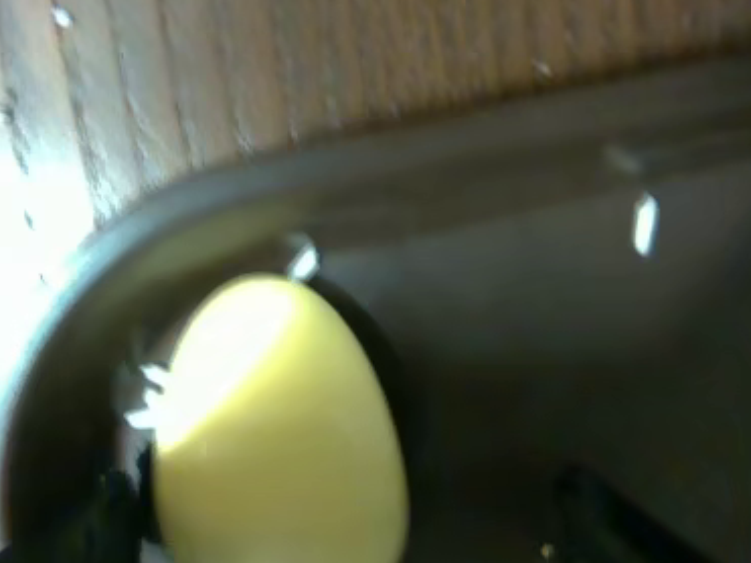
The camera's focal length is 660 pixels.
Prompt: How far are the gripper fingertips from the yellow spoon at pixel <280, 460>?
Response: approx 1.6 centimeters

